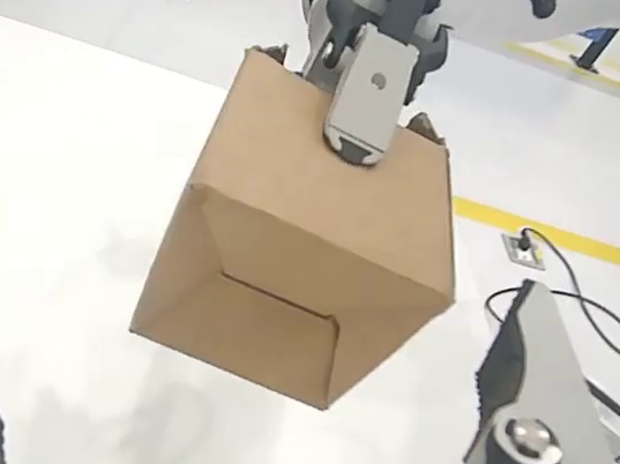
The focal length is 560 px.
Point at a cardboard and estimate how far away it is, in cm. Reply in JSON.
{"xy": [299, 264], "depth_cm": 16.0}
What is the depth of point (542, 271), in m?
1.600
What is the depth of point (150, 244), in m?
0.439
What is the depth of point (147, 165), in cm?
50.1
